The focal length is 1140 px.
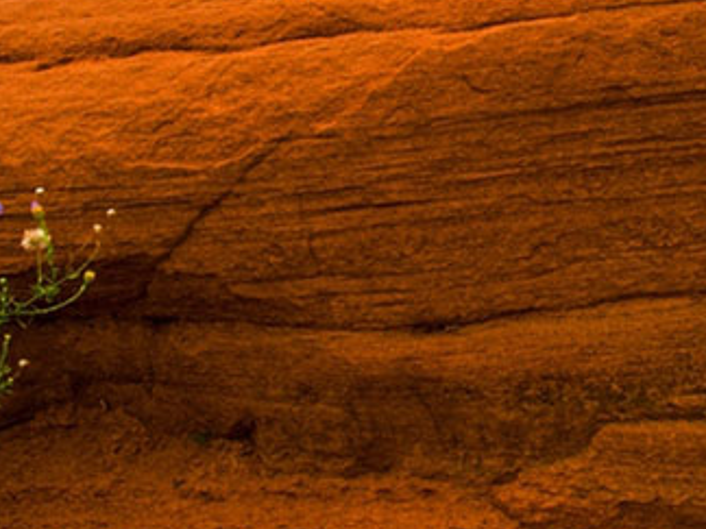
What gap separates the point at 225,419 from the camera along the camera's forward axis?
15.7ft

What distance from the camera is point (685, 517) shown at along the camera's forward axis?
13.6ft

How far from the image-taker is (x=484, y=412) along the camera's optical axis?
4.42m

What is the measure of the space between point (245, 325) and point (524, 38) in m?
1.60

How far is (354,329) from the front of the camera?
451 cm

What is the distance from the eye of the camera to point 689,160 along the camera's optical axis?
4130 millimetres

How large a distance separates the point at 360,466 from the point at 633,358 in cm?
117

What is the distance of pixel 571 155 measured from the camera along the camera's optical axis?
4.18 metres

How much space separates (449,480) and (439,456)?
100mm

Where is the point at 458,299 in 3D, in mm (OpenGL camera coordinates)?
(407, -130, -4376)

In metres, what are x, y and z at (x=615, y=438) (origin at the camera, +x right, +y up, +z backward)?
(0.97, -0.64, -4.25)

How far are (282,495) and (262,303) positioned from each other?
762 millimetres

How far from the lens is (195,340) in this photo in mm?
4758

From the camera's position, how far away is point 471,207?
4.27m

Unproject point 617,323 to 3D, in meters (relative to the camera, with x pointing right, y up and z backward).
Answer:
(0.99, -0.22, -4.26)

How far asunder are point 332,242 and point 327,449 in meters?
0.86

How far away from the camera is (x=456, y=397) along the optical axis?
4433 millimetres

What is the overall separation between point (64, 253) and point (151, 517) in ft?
3.61
